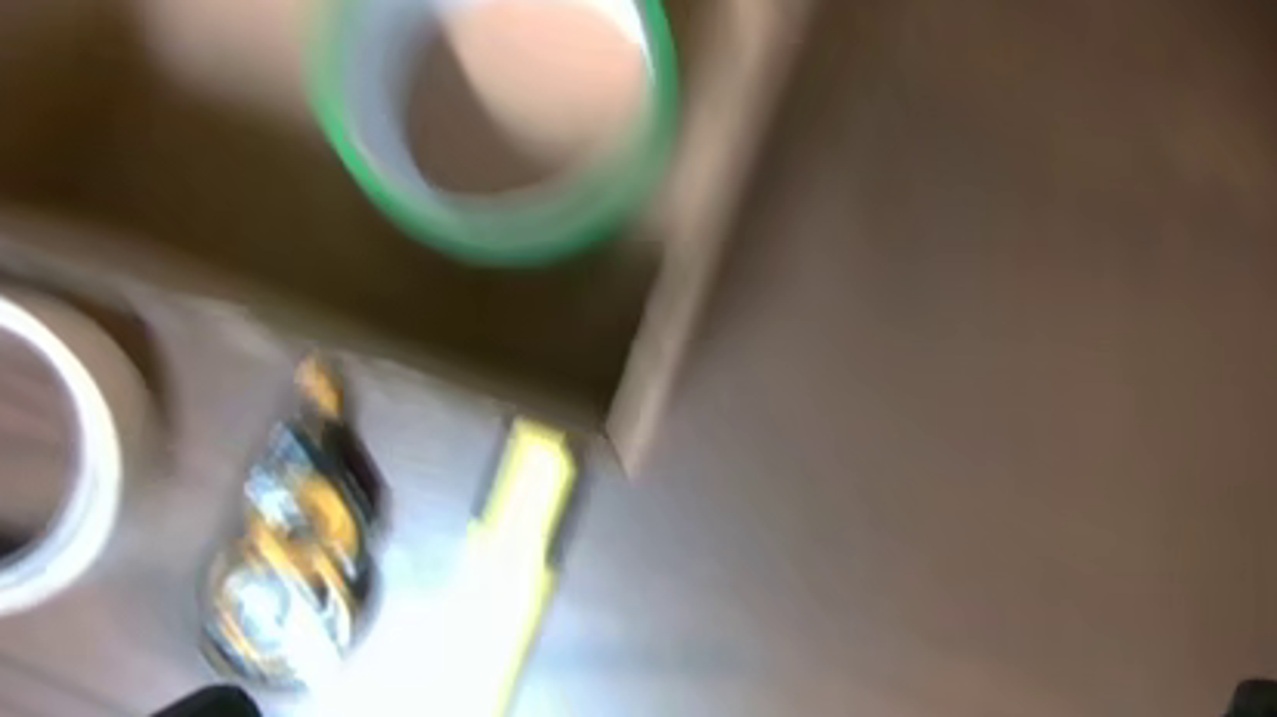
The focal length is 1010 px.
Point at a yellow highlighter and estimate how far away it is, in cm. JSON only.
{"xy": [486, 607], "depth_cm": 31.2}
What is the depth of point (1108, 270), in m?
0.31
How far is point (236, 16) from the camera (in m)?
0.29
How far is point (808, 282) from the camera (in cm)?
30.5
